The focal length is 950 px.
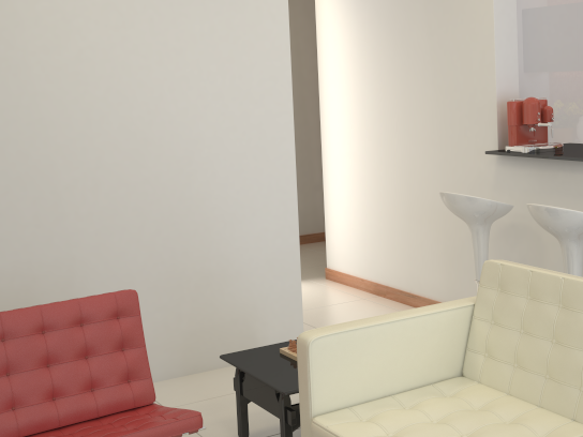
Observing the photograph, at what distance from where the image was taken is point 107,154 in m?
5.39

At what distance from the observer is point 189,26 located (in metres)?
5.52

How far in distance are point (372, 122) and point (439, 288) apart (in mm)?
1418

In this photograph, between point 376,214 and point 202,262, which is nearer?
point 202,262

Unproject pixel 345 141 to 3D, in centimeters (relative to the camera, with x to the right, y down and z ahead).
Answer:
(44, -62, 766)

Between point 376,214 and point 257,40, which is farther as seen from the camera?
point 376,214

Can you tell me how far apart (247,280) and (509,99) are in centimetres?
201

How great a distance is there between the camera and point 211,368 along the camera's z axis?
19.1ft

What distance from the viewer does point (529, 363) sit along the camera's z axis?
363cm

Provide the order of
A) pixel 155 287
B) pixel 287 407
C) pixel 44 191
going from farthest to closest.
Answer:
pixel 155 287 > pixel 44 191 > pixel 287 407

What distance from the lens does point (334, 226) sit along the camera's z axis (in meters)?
7.97

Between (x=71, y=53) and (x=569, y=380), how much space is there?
3211mm

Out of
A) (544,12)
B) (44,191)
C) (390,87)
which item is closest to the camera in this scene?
(44,191)

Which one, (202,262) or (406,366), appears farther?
(202,262)

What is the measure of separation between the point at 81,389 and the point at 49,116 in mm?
1722

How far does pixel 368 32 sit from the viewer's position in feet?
23.5

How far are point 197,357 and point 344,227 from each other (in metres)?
2.40

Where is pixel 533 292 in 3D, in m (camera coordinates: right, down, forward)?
(0.95, 0.29, 3.68)

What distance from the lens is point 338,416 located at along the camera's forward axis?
365 centimetres

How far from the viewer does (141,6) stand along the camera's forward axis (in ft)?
17.6

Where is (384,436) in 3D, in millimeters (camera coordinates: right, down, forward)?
(334, 776, 3437)

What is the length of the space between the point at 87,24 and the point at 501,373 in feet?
9.75

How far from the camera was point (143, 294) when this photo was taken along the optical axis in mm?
5573
